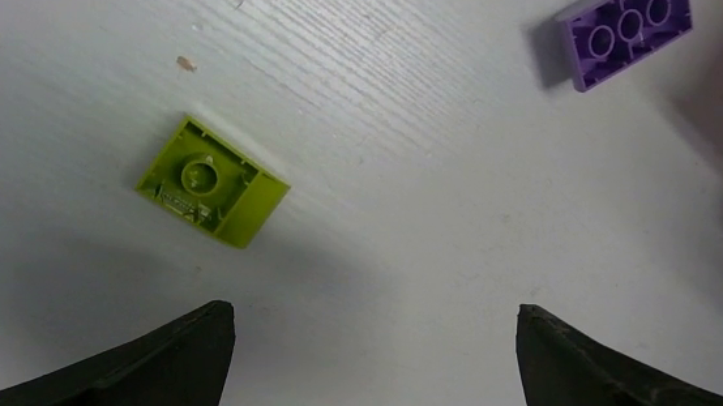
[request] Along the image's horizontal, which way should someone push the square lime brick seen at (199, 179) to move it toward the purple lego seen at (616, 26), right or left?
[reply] right
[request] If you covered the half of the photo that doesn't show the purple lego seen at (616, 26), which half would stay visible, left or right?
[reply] right
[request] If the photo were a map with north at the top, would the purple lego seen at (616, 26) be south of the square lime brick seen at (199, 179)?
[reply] no
